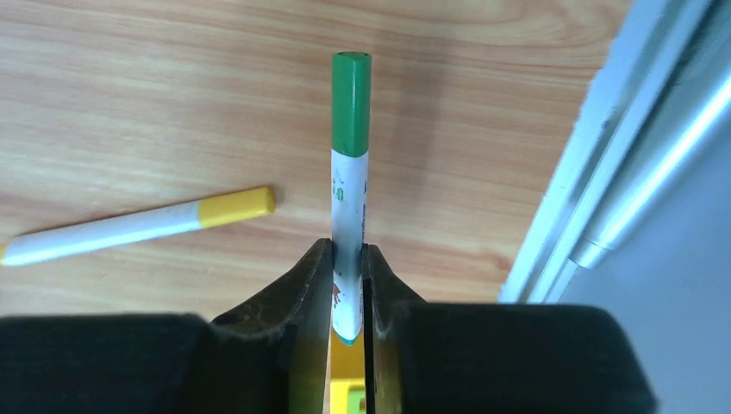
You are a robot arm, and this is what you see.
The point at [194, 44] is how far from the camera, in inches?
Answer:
roughly 5.3 inches
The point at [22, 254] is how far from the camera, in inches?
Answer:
roughly 6.2 inches
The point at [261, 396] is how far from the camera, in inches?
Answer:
roughly 2.2 inches
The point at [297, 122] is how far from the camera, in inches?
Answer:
roughly 5.9 inches
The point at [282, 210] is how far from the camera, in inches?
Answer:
roughly 6.6 inches
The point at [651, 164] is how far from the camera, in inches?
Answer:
roughly 7.3 inches
